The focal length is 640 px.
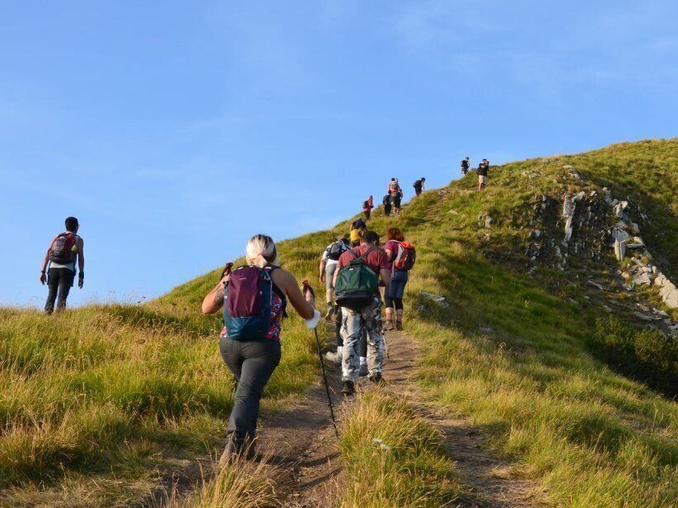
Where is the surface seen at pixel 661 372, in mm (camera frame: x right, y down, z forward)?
(10143, 3729, 19064)

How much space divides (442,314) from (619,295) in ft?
43.2

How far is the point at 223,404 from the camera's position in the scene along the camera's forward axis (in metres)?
7.66

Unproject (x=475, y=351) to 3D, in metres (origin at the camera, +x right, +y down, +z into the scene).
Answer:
(2.83, 2.03, 12.90)

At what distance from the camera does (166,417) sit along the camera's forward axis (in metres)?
7.09

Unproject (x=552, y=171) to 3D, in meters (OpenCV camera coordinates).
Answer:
(13.64, -5.27, 39.71)

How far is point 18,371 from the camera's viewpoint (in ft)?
27.4

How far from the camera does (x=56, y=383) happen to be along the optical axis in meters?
7.43

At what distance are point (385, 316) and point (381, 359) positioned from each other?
5.53 meters

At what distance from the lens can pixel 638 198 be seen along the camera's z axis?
3801 cm

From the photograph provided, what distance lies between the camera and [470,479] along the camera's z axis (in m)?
5.91

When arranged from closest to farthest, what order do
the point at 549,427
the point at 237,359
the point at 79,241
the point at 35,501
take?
the point at 35,501
the point at 237,359
the point at 549,427
the point at 79,241

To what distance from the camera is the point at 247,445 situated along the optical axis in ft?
18.6

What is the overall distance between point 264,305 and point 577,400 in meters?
6.79

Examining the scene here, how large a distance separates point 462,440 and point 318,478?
2.21 metres

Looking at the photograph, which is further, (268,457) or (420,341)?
(420,341)

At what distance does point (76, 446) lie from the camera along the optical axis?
18.7 ft

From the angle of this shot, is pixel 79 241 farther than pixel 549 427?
Yes

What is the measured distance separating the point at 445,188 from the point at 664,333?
765 inches

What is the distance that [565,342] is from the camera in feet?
68.0

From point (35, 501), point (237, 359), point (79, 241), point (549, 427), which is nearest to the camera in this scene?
point (35, 501)

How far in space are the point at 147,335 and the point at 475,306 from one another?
497 inches

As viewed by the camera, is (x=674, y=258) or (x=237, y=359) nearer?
(x=237, y=359)
